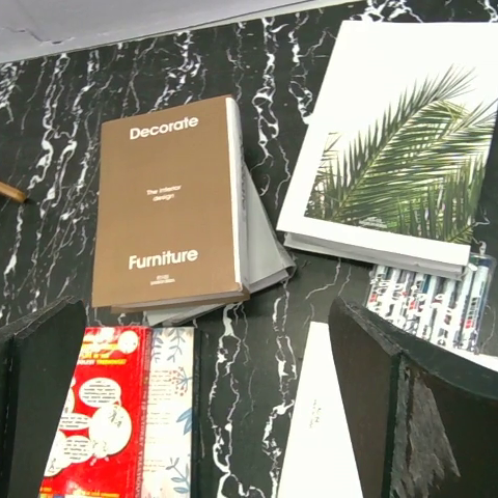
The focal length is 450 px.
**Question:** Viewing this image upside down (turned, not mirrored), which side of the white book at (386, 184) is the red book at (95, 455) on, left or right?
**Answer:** right

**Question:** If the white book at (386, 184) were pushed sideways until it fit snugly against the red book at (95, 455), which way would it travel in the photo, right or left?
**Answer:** left

